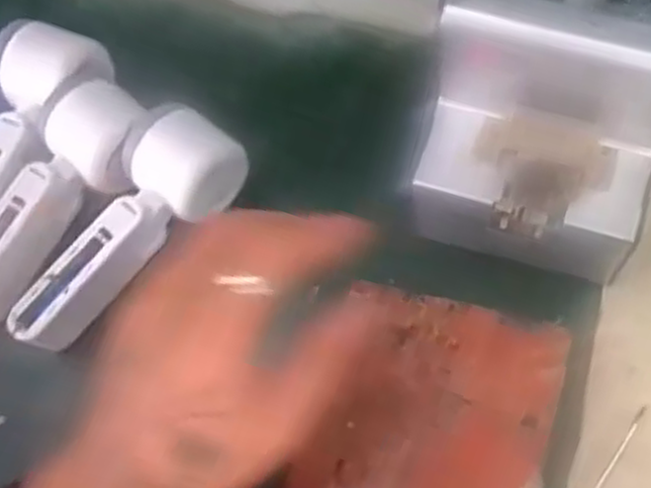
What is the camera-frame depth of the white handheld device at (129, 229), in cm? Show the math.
Opposite edges: (213, 123), (48, 351)
Real size parallel to the image plane ≈ 16.4 cm
Size in the image = √((213 − 48)² + (351 − 123)²) = 281 px
Focal length ≈ 770 px
Distance = focal length × real size / size in the image = 770 × 16.4 / 281 = 44.9 cm
